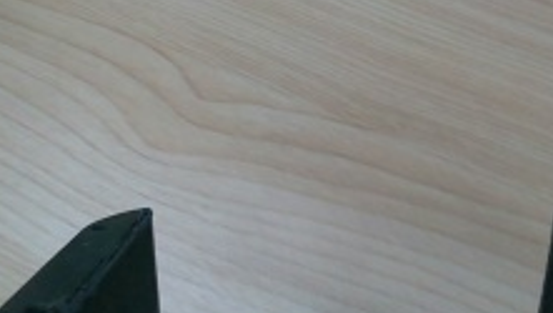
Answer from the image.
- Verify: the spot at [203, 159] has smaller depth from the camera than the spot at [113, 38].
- yes
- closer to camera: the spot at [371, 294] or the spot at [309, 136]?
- the spot at [371, 294]
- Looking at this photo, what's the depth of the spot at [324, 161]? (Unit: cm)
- 17.3 cm
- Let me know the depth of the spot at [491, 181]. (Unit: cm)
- 16.6 cm
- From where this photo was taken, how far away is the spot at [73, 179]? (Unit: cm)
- 17.4 cm
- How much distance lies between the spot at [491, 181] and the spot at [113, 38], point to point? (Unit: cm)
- 14.4 cm
